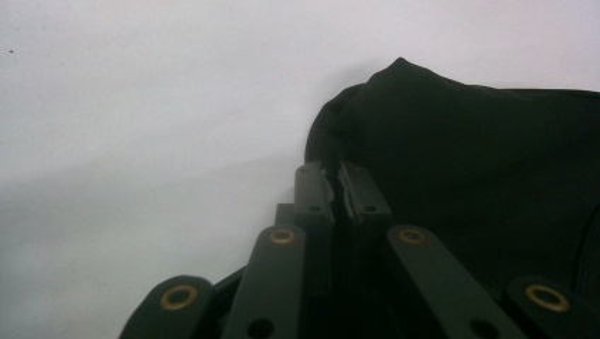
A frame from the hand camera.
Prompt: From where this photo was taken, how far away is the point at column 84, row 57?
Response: approx. 11.5cm

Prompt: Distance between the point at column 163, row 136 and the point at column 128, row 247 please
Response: approx. 4.0cm

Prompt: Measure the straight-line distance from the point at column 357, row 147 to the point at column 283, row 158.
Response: approx. 2.9cm

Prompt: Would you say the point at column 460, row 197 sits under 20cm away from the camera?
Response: yes

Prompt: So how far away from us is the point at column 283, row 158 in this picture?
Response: approx. 11.7cm

